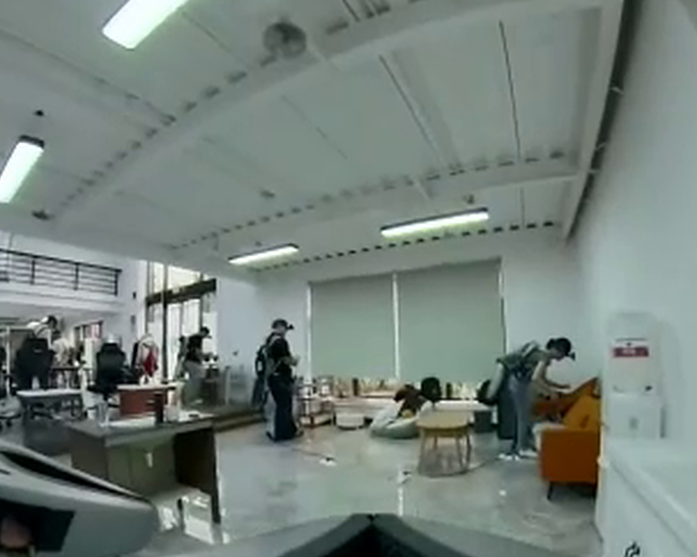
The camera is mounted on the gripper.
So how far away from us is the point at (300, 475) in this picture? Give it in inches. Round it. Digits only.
121

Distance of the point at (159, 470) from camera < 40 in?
no

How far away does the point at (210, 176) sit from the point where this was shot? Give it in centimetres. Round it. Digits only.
343

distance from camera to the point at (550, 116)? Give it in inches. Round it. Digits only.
99

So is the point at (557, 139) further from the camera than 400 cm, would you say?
no

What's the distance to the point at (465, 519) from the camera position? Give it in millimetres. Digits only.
1928

